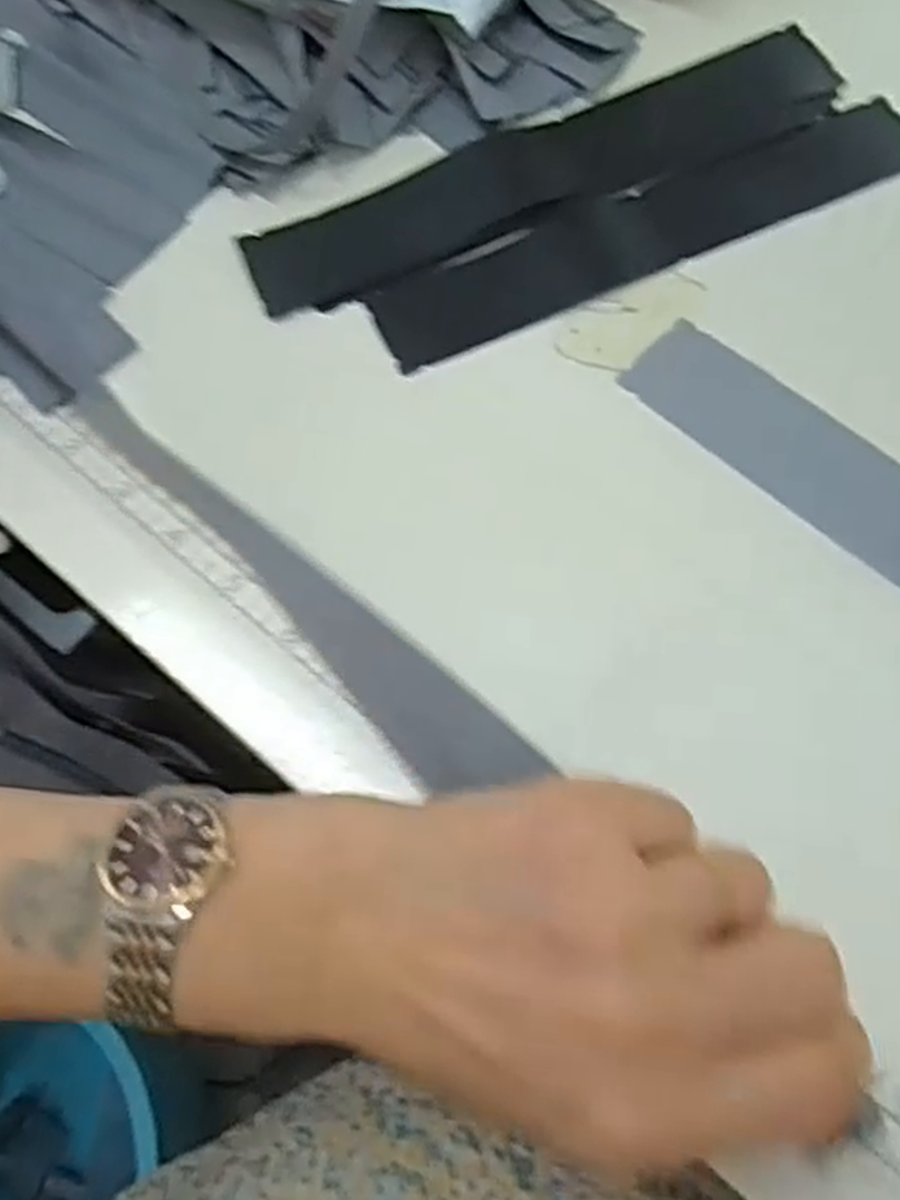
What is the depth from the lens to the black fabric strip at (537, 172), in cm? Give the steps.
Edge pixels: (253, 285), (825, 62)
Real size across the view ≈ 23.6 cm
Size in the image = √((825 - 253)² + (285 - 62)²) = 614 px
Focal length ≈ 980 px
Depth = focal length × real size / size in the image = 980 × 23.6 / 614 = 37.7 cm
